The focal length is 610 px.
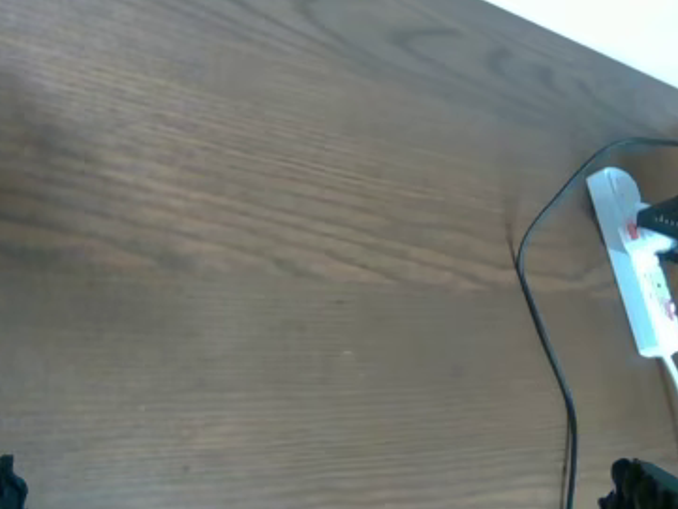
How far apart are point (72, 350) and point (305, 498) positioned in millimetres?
161

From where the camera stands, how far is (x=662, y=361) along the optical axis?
64.6cm

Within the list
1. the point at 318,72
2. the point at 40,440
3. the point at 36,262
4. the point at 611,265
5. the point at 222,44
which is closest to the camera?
the point at 40,440

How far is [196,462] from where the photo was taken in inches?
13.17

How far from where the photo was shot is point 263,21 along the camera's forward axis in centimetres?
48.9

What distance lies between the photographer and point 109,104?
38.4 cm

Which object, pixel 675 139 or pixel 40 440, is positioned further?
pixel 675 139

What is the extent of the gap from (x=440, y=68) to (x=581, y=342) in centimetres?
29.7

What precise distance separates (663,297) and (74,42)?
1.961ft

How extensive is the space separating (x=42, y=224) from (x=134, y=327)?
7.6 centimetres

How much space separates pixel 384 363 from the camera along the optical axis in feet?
1.428

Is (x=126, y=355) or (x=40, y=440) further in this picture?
(x=126, y=355)

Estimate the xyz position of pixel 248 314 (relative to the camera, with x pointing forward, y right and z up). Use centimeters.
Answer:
(38.7, -5.7, -3.8)

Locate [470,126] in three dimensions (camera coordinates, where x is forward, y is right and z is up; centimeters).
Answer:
(60.0, 12.8, 12.4)

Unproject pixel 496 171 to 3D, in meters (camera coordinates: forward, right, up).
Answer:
(0.599, 0.153, 0.080)

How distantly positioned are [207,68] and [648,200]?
1.909 feet

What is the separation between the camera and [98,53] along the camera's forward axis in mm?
392

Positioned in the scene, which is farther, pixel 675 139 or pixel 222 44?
pixel 675 139

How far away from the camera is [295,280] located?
1.370ft

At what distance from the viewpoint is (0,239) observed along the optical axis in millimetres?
318

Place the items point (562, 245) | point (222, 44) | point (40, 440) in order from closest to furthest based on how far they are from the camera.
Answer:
point (40, 440) < point (222, 44) < point (562, 245)

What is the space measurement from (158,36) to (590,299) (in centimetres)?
46.4

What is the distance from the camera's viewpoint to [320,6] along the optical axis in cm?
53.5
